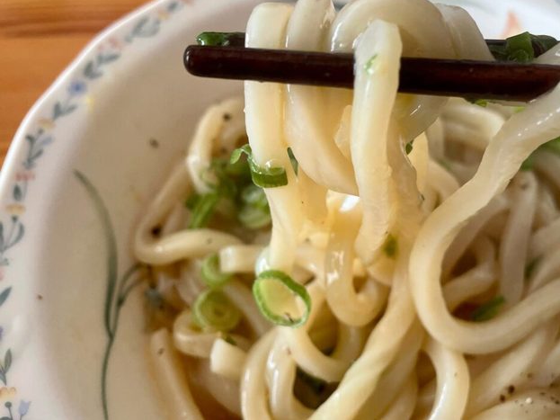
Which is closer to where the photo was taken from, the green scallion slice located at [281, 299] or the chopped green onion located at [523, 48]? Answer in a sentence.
Looking at the green scallion slice located at [281, 299] and the chopped green onion located at [523, 48], the camera sits closer to the chopped green onion.

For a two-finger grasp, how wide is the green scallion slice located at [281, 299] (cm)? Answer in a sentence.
The width across the green scallion slice located at [281, 299] works out to 1.0 cm.

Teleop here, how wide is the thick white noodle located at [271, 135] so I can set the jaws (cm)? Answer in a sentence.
The breadth of the thick white noodle located at [271, 135] is about 0.6 cm.

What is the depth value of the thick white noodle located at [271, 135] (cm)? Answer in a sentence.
From the viewpoint of this photo, the thick white noodle located at [271, 135] is 17.8 cm away.

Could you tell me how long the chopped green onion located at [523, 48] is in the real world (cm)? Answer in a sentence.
The maximum extent of the chopped green onion located at [523, 48] is roughly 1.2 cm.

